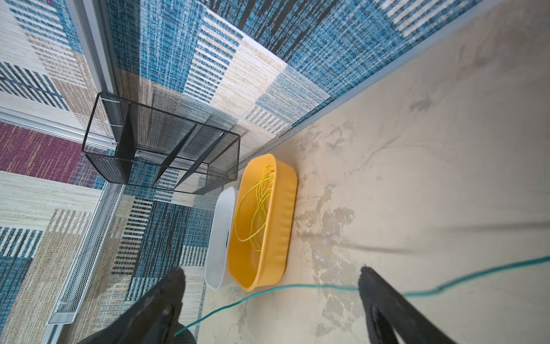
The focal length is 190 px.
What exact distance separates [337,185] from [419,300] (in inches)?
6.27

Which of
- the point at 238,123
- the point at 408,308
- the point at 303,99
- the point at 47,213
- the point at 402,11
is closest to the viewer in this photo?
the point at 408,308

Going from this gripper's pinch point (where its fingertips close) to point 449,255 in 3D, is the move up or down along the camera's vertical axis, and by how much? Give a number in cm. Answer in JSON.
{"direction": "down", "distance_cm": 2.4}

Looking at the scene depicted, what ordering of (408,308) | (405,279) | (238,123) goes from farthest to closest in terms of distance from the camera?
(238,123), (405,279), (408,308)

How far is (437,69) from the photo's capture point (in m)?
0.227

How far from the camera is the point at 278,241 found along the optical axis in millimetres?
350

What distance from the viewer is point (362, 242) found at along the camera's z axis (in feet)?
0.830

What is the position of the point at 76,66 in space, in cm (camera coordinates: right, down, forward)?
(-39.7, -19.6, 39.1)

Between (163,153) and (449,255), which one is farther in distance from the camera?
(163,153)

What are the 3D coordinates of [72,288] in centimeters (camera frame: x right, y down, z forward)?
(-57.9, 32.1, 55.9)

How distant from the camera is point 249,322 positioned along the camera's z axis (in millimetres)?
425

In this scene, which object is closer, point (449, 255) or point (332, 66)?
point (449, 255)

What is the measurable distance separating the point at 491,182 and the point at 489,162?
18 mm

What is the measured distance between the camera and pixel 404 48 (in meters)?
0.287

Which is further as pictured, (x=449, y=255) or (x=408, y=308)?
(x=449, y=255)

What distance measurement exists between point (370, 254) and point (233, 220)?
0.314 meters

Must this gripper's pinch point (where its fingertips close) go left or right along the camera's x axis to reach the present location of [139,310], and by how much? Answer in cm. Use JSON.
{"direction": "left", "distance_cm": 4.5}

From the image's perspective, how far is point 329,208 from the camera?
313 mm

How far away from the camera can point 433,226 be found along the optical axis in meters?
0.195

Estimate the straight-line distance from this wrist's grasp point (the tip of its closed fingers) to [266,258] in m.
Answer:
0.252

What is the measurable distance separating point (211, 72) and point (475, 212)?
42.6 centimetres

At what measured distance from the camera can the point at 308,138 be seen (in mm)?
405

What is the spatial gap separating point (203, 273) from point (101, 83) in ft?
2.286

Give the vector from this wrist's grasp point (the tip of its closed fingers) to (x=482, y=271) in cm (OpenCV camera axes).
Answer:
(17.6, 2.9, 6.6)

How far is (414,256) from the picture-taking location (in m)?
0.202

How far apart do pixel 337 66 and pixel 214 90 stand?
0.848 feet

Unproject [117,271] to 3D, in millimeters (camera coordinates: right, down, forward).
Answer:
(-524, 321, 652)
